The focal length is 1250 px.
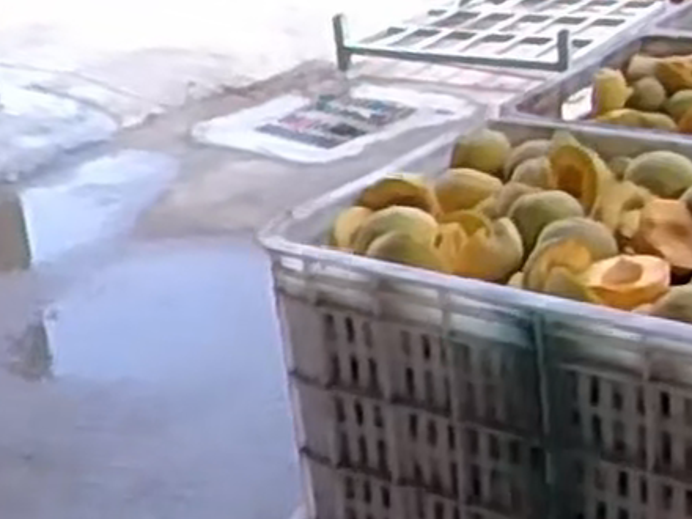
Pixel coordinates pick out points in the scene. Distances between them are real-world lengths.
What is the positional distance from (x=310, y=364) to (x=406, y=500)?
127 mm

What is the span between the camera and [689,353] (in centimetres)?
75.5

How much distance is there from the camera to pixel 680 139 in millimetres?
1055

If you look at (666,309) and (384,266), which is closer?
(666,309)

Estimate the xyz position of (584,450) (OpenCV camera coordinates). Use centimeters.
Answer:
(16.1, 13.0, 83.8)

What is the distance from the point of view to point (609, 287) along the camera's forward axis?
0.86 m

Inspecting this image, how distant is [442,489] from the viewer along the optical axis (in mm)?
935

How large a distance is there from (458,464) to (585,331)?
171 millimetres

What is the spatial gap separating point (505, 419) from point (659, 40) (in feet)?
2.16

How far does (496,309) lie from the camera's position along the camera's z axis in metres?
0.83

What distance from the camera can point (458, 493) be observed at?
0.93m

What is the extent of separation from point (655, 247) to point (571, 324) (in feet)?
0.38

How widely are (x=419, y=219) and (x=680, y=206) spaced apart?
0.648ft

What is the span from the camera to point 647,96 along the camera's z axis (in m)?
1.22

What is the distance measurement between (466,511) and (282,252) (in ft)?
0.77

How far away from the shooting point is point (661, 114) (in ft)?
3.91

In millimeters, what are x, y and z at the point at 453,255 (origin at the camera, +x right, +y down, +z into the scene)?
(81, -3, 937)

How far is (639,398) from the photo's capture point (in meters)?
0.79

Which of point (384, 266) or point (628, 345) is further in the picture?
point (384, 266)

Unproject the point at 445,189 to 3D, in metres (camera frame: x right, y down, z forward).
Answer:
(0.084, -0.059, 1.051)
